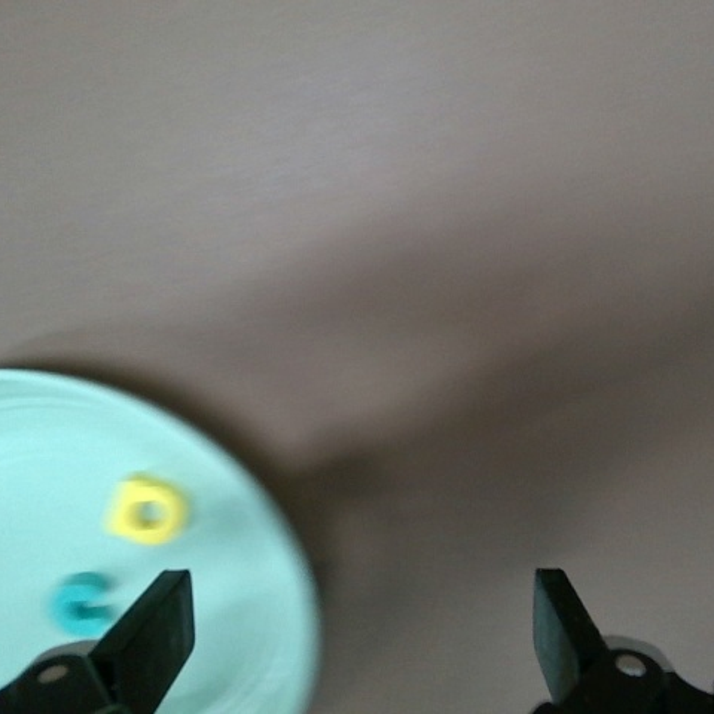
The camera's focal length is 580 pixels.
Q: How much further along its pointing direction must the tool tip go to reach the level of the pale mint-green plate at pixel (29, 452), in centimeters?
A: ~4.6cm.
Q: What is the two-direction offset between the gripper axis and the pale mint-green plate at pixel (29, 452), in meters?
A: Left by 0.125m and up by 0.026m.
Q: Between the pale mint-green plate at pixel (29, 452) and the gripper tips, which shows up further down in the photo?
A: The gripper tips.
